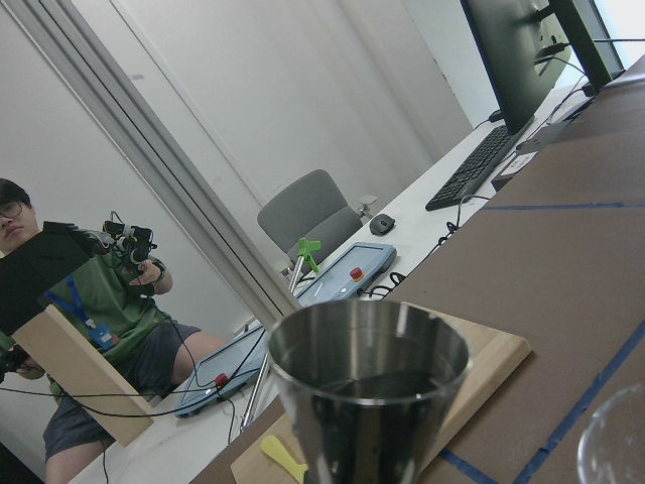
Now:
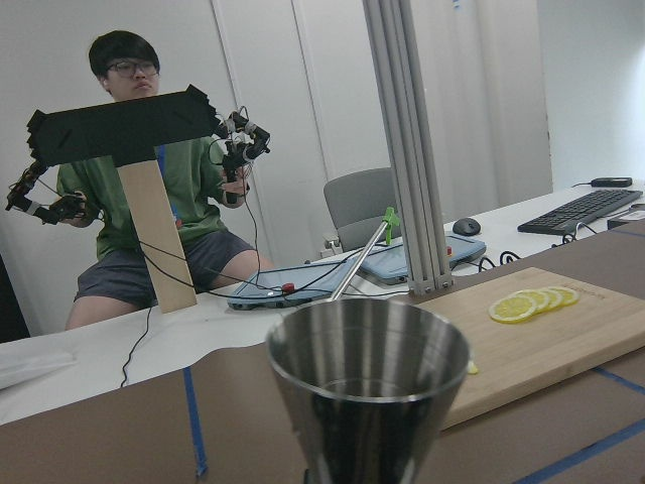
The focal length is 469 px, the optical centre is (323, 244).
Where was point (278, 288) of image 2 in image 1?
[213, 384]
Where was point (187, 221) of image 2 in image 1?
[123, 331]
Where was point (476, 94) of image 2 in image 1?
[363, 64]
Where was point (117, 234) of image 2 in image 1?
hidden
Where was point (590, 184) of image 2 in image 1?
[489, 120]
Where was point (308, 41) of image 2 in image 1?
[182, 87]
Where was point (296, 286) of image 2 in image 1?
[228, 375]
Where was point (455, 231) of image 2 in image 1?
[371, 232]
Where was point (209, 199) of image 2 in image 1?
[140, 295]
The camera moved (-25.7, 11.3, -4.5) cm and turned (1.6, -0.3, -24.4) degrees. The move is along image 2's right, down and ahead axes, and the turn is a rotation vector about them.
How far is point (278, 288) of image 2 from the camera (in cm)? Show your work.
In image 1: (213, 384)
Lens distortion: small
Without the rotation = (213, 384) rotated by (-1.6, 0.3, 24.4) degrees = (164, 340)
Shift in x = 164 - 278 = -114 px
Pixels from centre = 164 - 323 = -159 px
Depth = (focal length * move right - pixels from centre * move ahead) / shift = (469 * (-25.7) - (-159) * (-4.5)) / (-114) = (-12053.3 - 715.5) / (-114) = -12768.8 / (-114) = 112.0 cm
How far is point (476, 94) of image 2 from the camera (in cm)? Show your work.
In image 1: (363, 64)
Lens distortion: small
Without the rotation = (363, 64) rotated by (-1.6, 0.3, 24.4) degrees = (432, 111)
Shift in x = 432 - 476 = -44 px
Pixels from centre = 432 - 323 = 109 px
Depth = (focal length * move right - pixels from centre * move ahead) / shift = (469 * (-25.7) - 109 * (-4.5)) / (-44) = (-12053.3 - (-490.5)) / (-44) = -11562.8 / (-44) = 262.8 cm
